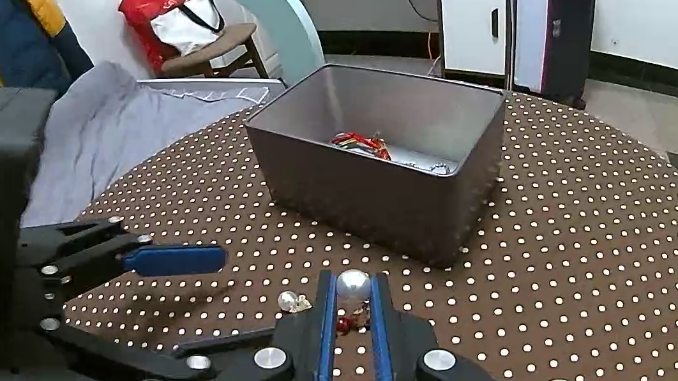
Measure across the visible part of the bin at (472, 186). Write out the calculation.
Actual size ≈ 11.3 cm
Edge pixels: (341, 230), (400, 73)
Size in pixels = √((400 − 341)² + (230 − 73)²) = 168 px
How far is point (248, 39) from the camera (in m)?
1.641
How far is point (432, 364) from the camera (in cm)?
7.6
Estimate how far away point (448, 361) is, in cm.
7.7
